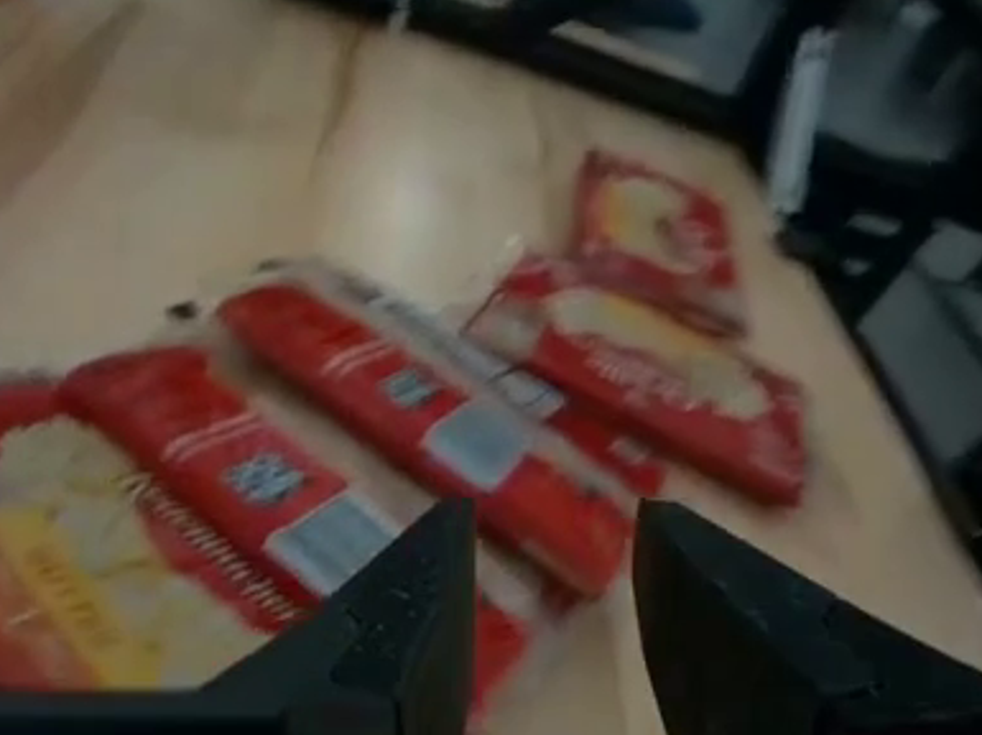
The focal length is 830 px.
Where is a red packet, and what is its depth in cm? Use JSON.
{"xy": [718, 409], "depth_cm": 39.0}
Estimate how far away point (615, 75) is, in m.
0.70
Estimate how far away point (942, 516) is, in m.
0.41
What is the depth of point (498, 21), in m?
0.67
